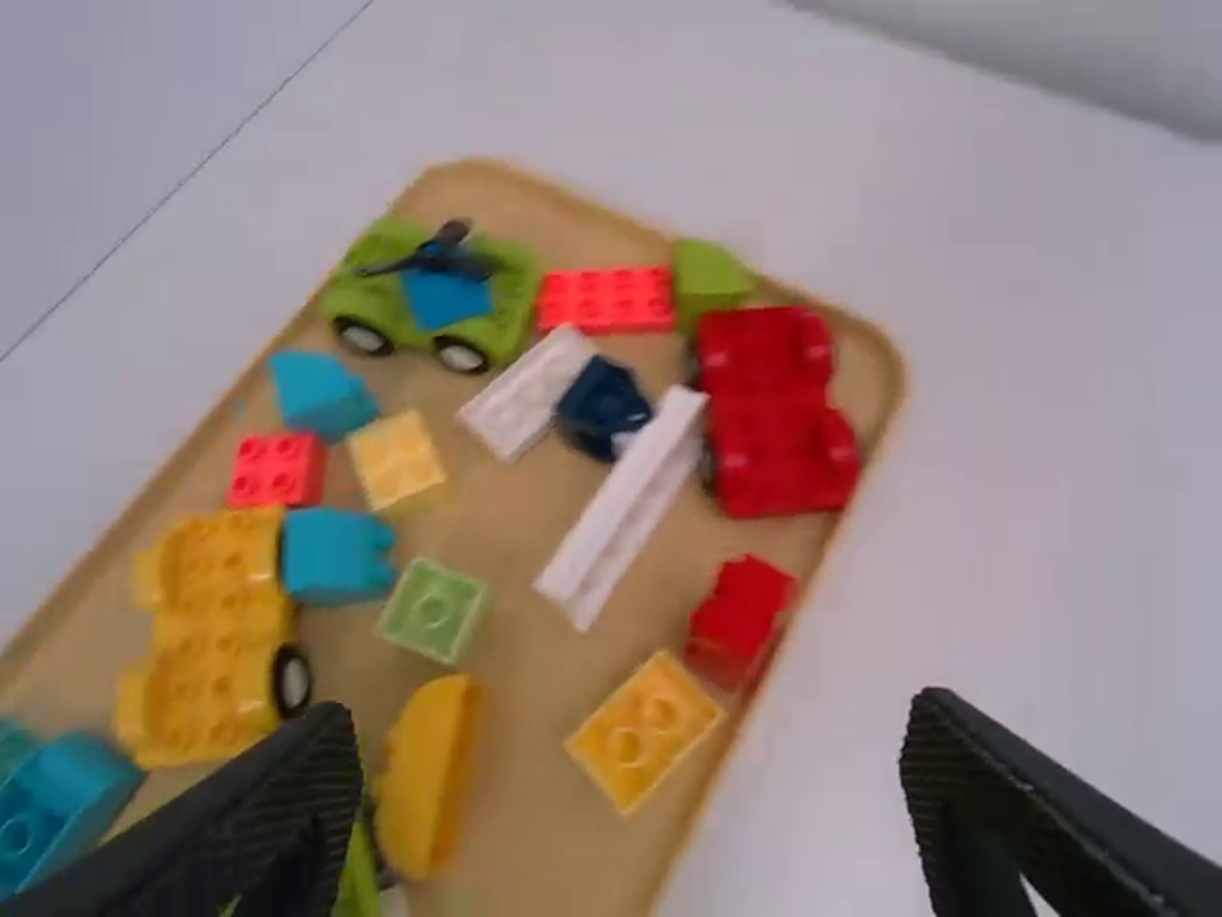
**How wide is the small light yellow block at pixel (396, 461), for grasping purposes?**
About 3.4 cm across.

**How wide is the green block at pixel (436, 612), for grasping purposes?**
About 3.6 cm across.

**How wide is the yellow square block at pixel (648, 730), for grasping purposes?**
About 3.3 cm across.

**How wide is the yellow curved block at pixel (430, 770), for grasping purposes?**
About 3.0 cm across.

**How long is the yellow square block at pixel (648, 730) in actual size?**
Roughly 4.9 cm at its longest.

